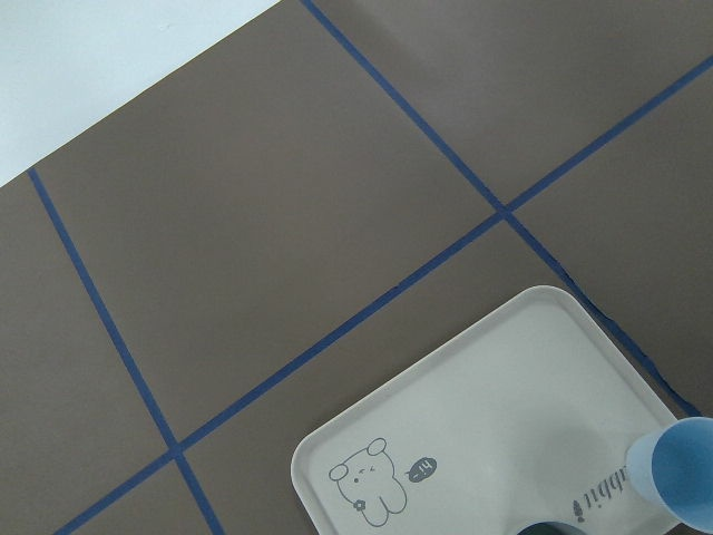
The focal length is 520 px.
As far as I can tell, the spot at pixel (212, 173) is 59.1cm from the camera.
Measured from the camera, the spot at pixel (396, 85) is 59.2cm away.
Seen from the camera, the spot at pixel (12, 144) lies at a depth of 77.6cm.
